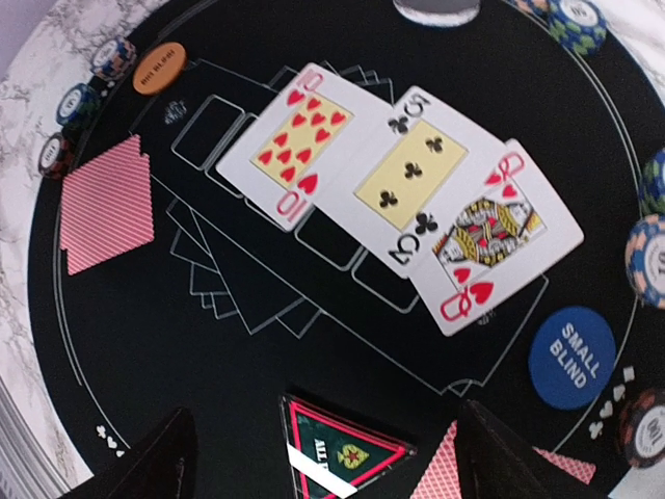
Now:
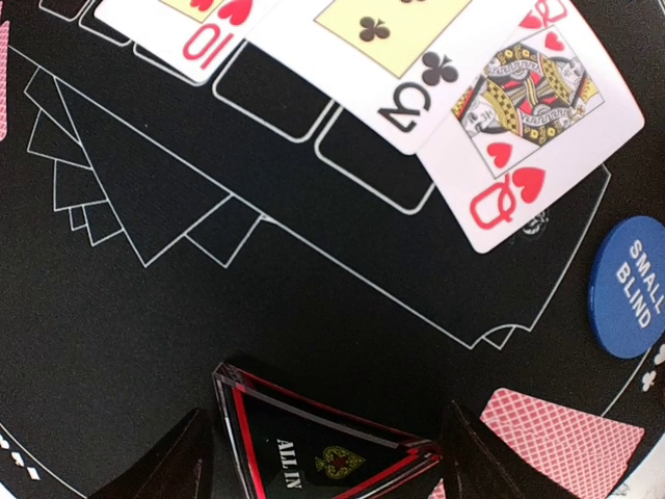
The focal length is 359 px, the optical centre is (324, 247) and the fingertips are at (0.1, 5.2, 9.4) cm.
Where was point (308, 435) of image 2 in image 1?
[333, 436]
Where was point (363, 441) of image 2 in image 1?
[367, 442]
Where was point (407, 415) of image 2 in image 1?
[399, 434]
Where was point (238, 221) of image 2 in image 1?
[307, 312]
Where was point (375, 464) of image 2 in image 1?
[375, 458]
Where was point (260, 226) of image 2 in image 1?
[319, 316]
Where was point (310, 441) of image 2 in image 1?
[335, 441]
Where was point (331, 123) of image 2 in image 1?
[362, 259]
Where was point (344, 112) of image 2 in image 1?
[369, 253]
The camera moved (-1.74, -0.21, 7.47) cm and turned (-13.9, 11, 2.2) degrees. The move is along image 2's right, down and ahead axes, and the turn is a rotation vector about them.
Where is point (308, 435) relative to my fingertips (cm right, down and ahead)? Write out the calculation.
Match in image 1: (333, 436)
Lens distortion: too large to triangulate
Estimated depth ≈ 9.0 cm
Right of the camera ≈ -0.4 cm
Down from the camera ≈ 5.2 cm
From the fingertips = (right, down, depth) - fingertips = (-0.4, 5.2, 9.0) - (0.1, 5.2, 9.4) = (-0.5, 0.0, -0.4) cm
Between the fingers? yes
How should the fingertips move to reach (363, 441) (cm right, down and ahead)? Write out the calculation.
Match in image 1: (367, 442)
Lens distortion: too large to triangulate
Estimated depth ≈ 8.9 cm
Right of the camera ≈ 1.1 cm
Down from the camera ≈ 5.4 cm
From the fingertips = (right, down, depth) - fingertips = (1.1, 5.4, 8.9) - (0.1, 5.2, 9.4) = (1.0, 0.2, -0.5) cm
Between the fingers? yes
